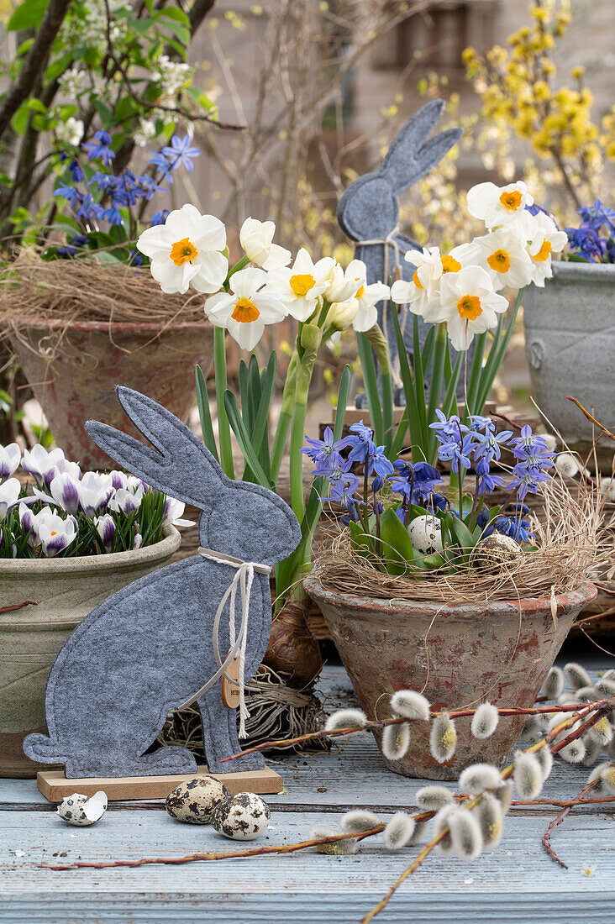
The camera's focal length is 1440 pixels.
(1) For a two-finger grasp, how wide is the speckled egg at 195,800? (in centimeters) A rough figure will do.
Solution: 3
(2) length the hanging loop of string at 234,637 please
(in centimeters) A rough figure will do.
Solution: 10
(3) Compare the real-world size of the wooden base stand at 153,784 and the dried grass bundle at 517,580. Which is larger?
Solution: dried grass bundle
(4) Looking at this photo, what's the depth of the dried grass bundle at 517,580? (in centimeters) A rough figure will do.
Solution: 84
